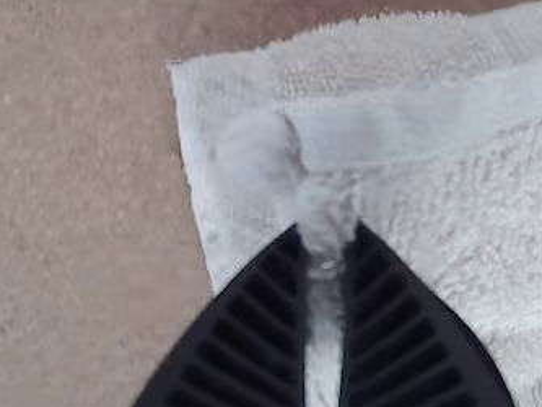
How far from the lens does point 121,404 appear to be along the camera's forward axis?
210 mm

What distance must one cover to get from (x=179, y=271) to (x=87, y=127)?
0.039 m

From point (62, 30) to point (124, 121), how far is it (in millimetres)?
26

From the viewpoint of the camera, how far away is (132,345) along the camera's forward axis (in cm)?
20.9

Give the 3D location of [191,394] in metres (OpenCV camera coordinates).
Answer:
(-0.008, 0.020, 0.091)

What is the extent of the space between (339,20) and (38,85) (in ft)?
0.235

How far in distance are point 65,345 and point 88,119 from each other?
54 millimetres

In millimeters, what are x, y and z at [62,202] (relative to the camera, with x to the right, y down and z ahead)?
(-49, 0, 204)

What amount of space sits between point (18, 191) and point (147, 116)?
35mm

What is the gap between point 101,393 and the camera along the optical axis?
20.9 centimetres

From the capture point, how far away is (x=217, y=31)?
0.203 metres

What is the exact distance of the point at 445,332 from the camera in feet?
0.313

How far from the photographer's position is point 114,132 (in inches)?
8.01

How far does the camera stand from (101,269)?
0.206 metres

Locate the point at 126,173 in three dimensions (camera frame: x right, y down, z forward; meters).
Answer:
(-0.033, -0.007, 0.205)

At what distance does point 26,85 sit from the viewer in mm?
201

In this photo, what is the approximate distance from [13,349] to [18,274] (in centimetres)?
1.9

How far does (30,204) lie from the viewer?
203mm
